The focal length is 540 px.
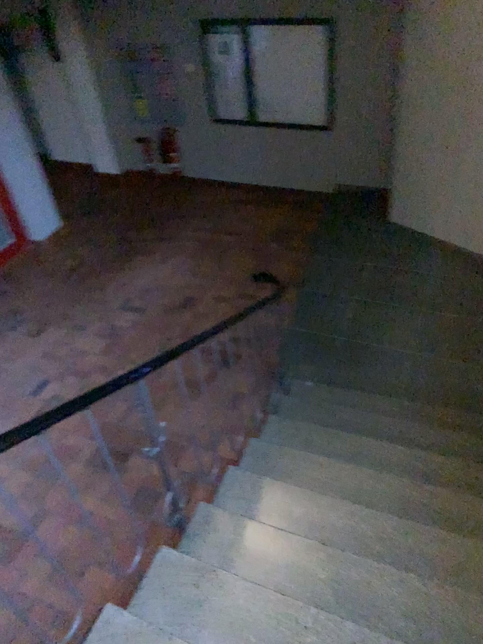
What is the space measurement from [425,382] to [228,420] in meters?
1.52

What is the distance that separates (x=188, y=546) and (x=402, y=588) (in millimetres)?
820

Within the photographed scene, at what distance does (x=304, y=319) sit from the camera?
4.79m

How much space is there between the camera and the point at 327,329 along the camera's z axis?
4.66 metres

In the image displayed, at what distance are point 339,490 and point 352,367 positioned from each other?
175cm

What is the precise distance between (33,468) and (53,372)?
99cm

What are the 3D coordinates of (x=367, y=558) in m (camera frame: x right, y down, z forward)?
(0.50, 0.97, 2.13)

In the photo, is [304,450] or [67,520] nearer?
[304,450]

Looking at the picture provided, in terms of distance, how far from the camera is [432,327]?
4578 mm

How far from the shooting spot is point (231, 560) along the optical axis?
202 cm

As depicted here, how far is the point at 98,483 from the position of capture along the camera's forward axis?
391 cm

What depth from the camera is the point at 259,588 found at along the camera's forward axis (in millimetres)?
1879

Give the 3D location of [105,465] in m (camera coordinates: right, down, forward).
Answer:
(-1.02, 1.13, 4.03)

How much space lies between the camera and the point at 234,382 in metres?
4.56

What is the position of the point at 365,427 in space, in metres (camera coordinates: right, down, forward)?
(0.77, 0.70, 3.31)

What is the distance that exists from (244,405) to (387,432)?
1.37 metres

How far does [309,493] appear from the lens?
2.53 meters

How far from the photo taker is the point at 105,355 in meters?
4.98

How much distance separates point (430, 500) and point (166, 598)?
138 centimetres
